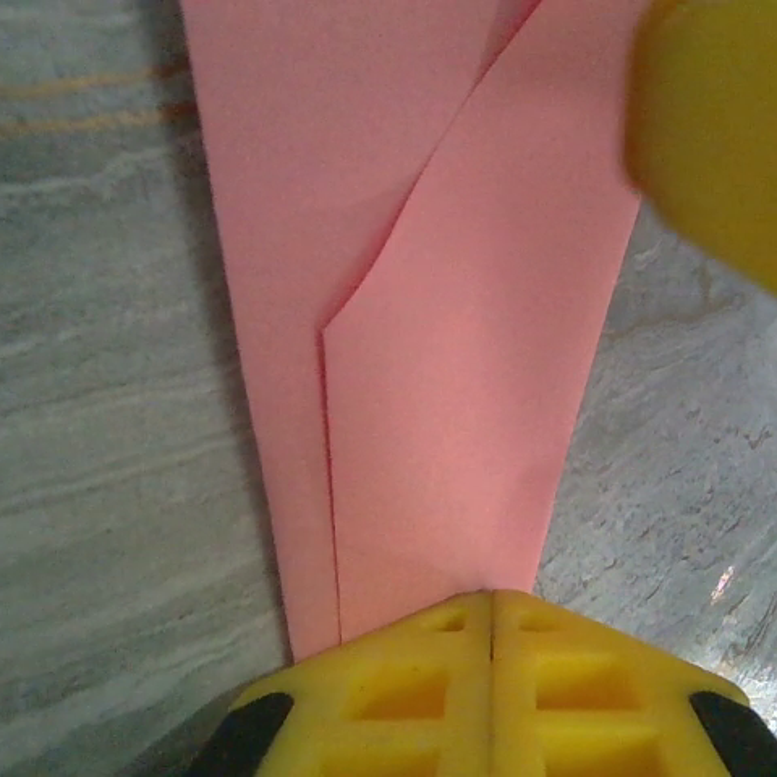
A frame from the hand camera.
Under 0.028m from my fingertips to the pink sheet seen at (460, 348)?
no
